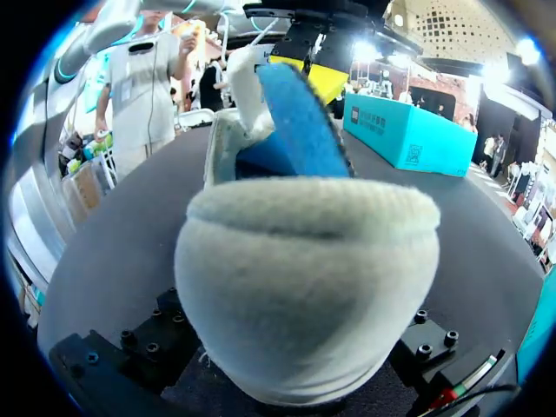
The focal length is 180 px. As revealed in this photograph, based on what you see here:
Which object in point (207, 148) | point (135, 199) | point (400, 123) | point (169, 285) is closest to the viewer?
point (169, 285)

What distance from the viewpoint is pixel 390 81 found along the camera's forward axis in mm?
3140

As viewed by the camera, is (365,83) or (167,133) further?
(365,83)

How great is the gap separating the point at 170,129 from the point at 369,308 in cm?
103.8

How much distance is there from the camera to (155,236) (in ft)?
0.563

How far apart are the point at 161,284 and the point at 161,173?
11.26 inches

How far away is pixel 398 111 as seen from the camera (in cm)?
28.4

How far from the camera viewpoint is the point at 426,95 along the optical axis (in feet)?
10.018

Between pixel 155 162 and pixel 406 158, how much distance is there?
1.957 feet

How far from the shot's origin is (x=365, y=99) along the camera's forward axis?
40.4cm

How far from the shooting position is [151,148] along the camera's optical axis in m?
0.649

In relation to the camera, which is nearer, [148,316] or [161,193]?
[148,316]

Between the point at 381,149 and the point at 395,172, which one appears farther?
the point at 381,149

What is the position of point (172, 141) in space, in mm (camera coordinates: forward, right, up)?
(537, -437, 269)

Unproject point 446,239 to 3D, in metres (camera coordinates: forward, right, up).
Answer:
(0.171, 0.203, -0.033)

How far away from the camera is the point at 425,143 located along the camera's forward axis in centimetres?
29.0

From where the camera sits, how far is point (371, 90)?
11.200 feet

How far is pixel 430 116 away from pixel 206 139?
0.604 meters

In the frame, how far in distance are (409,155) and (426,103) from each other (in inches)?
206.94

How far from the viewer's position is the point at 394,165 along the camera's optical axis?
13.08 inches

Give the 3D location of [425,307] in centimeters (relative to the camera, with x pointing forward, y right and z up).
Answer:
(11.0, 11.6, -8.1)

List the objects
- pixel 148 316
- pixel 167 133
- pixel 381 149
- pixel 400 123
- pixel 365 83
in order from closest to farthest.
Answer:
pixel 148 316
pixel 400 123
pixel 381 149
pixel 167 133
pixel 365 83

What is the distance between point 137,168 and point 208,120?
1.298m
